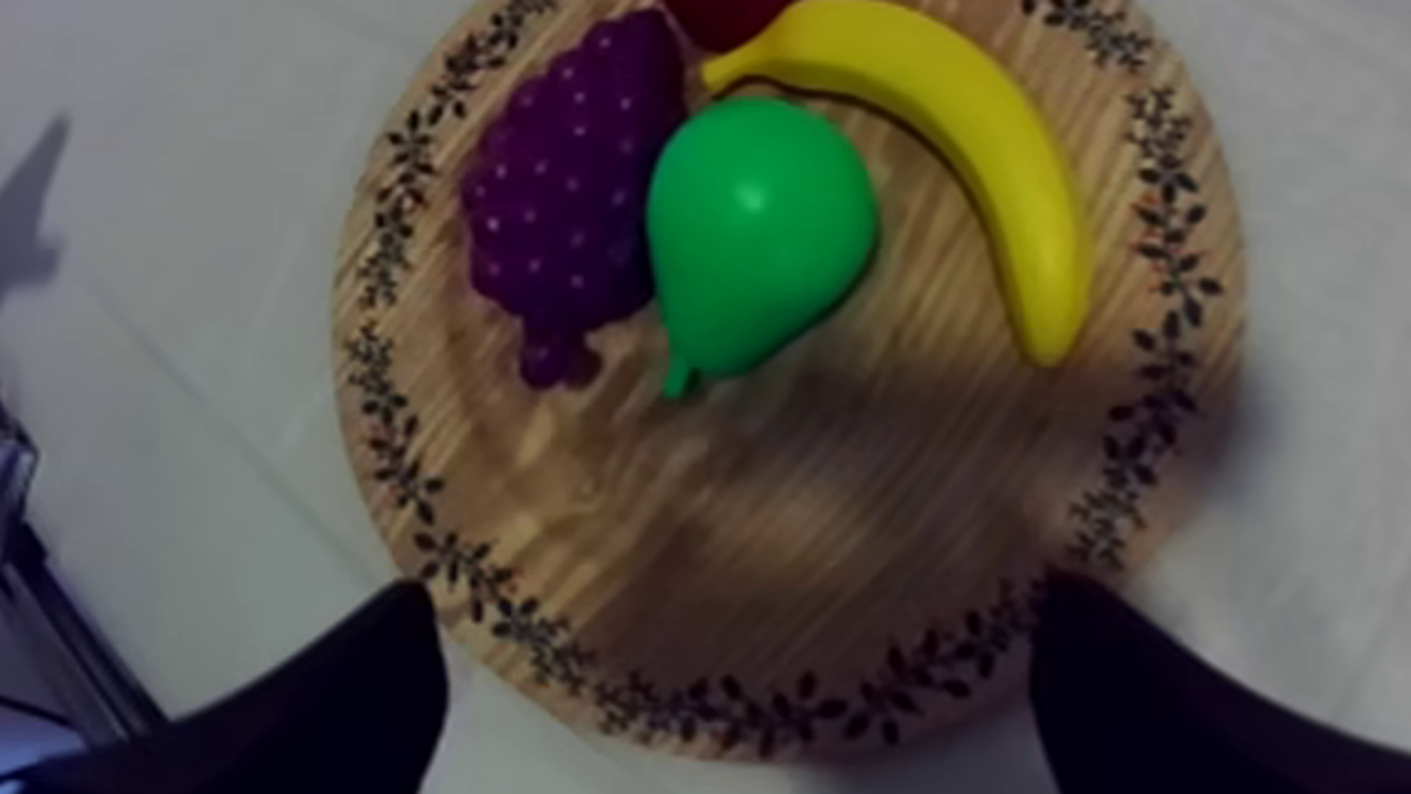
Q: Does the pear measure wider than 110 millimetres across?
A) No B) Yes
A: A
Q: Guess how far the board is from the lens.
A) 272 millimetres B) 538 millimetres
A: A
